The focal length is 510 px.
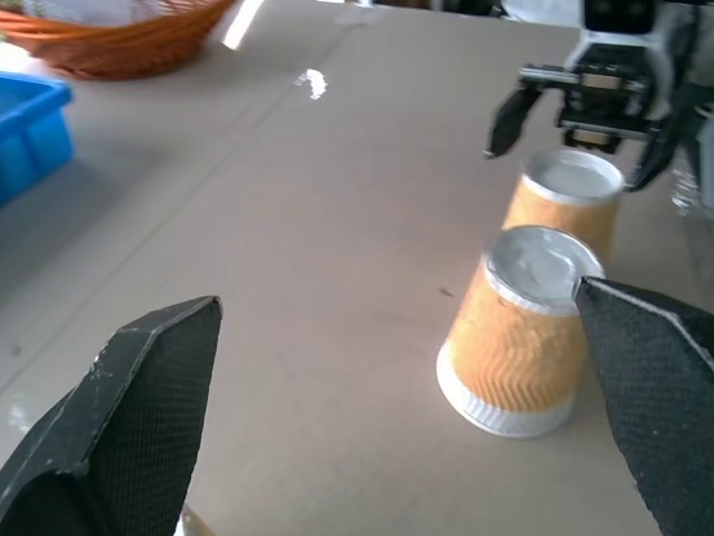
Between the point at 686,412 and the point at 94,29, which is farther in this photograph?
the point at 94,29

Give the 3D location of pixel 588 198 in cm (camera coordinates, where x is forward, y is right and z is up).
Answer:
(26.0, 11.8, 3.6)

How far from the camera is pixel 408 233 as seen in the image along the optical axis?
0.37m

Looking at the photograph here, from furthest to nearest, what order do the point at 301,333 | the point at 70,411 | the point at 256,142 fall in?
1. the point at 256,142
2. the point at 301,333
3. the point at 70,411

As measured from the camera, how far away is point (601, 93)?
30.6 centimetres

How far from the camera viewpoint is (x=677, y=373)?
0.232 feet

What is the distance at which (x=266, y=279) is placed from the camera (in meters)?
0.33

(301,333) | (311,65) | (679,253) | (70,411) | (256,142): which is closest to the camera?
(70,411)

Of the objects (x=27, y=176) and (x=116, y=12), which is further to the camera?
(x=116, y=12)

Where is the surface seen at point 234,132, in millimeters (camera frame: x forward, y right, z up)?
(480, -116, 128)

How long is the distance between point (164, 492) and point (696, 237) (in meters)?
0.42

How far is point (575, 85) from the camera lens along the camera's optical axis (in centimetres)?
30.7

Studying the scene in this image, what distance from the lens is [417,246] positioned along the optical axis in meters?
0.36

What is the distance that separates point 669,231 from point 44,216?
1.540ft

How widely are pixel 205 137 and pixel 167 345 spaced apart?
0.43 m

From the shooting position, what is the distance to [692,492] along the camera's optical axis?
0.220 feet

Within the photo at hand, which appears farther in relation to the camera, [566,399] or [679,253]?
[679,253]

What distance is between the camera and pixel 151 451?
68 millimetres

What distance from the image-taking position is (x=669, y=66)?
0.31m

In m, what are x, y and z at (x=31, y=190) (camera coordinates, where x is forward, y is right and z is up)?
(0.402, -0.261, 0.062)

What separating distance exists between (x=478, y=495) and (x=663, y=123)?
0.798ft

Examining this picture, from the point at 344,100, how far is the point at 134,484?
1.682 feet

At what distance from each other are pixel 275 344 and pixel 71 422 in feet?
0.77
